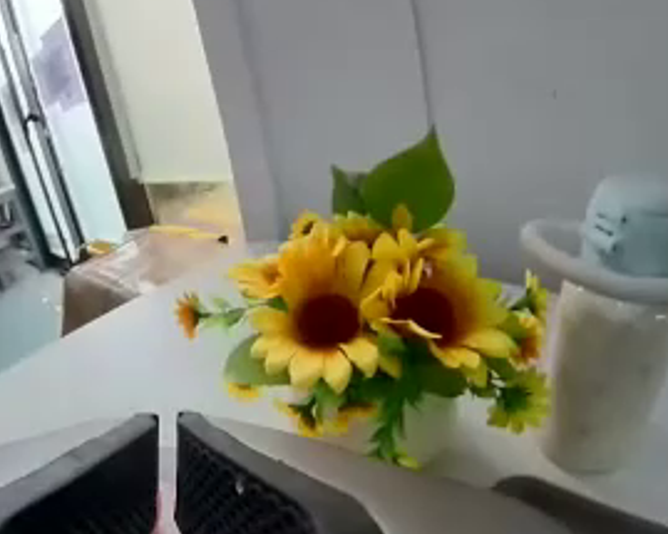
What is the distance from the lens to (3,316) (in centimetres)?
174.2

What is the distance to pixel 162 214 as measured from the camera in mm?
1576

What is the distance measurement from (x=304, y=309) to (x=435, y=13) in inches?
18.09

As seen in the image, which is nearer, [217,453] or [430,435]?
[217,453]

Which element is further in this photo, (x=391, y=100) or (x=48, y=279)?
(x=48, y=279)

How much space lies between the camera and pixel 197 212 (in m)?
1.45

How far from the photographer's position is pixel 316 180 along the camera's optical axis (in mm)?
668

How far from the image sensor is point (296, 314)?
22.2 cm

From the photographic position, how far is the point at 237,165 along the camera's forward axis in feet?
2.35

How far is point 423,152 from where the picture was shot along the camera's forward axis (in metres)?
0.24

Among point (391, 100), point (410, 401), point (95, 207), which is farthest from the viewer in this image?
point (95, 207)

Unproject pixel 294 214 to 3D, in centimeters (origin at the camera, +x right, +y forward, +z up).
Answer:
(-7.2, 72.2, 9.8)

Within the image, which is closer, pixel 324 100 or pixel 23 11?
pixel 324 100

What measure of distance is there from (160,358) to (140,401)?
0.07 meters

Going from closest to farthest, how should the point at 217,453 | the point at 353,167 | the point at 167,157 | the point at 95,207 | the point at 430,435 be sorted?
the point at 217,453, the point at 430,435, the point at 353,167, the point at 167,157, the point at 95,207

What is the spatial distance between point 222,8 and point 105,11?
978 millimetres

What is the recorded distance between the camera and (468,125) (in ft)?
1.72

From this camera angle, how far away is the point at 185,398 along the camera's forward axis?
0.34 metres

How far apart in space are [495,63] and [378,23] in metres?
0.17

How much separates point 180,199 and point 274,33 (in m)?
1.07

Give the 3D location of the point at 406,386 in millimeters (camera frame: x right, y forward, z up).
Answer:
(37, 194, -57)

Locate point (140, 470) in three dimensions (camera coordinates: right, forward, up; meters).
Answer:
(-0.048, 0.088, -0.058)

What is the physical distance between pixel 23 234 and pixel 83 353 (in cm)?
283.3
